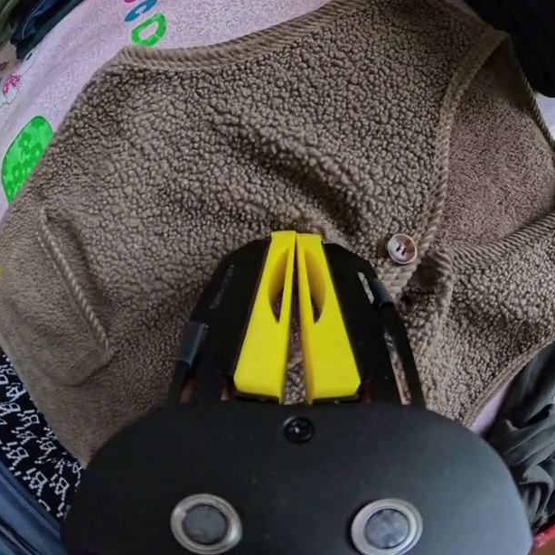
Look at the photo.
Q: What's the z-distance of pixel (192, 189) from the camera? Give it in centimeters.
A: 16.0 centimeters.
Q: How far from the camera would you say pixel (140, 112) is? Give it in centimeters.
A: 15.1 centimeters.
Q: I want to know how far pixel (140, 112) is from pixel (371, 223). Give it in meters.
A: 0.190 meters.
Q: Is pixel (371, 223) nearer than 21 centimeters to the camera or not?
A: Yes.
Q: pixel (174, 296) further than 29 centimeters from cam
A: No.
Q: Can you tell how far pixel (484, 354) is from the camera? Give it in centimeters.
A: 17.7 centimeters.
